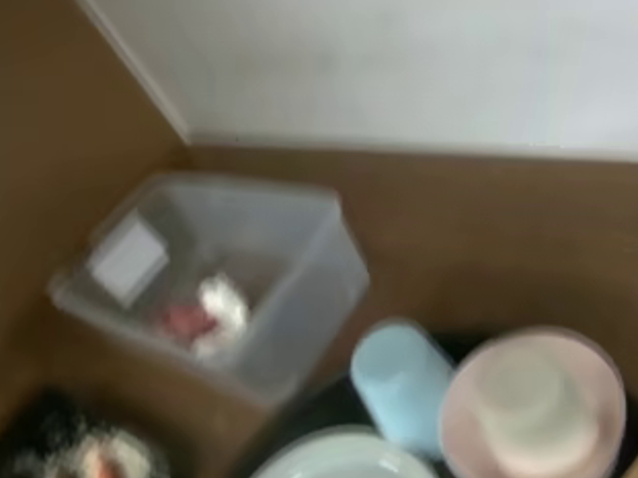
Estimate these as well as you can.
1. In the actual world, the spot at (87, 470) is how far from the spot at (273, 304)? In cm, please. Digits only.
25.4
2. depth check: the spot at (294, 161) vs the spot at (353, 294), which is farther
spot at (294, 161)
3. Which is at a greater distance from the camera, the spot at (300, 7) or the spot at (273, 304)?
spot at (300, 7)
4. Please compute the straight-line distance between the spot at (294, 161) and the spot at (290, 427). In cm, please. Digits only.
41.1
5. What distance is the spot at (87, 470) from the camera at? In cm, please. Digits only.
63.0
